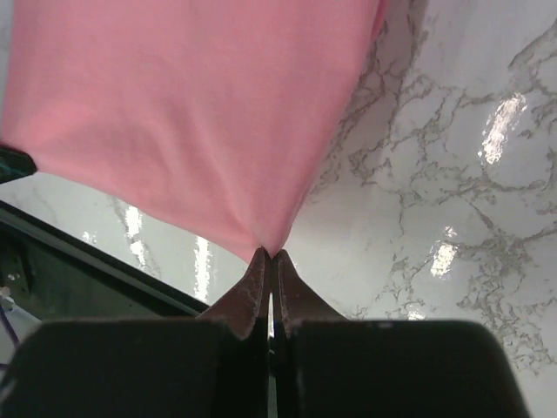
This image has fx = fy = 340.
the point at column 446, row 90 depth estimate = 136 mm.
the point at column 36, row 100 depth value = 215 mm.
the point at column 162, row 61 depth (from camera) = 179 mm.
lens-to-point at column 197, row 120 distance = 180 mm.
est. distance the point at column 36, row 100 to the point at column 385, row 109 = 214 mm.
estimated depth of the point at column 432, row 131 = 144 mm.
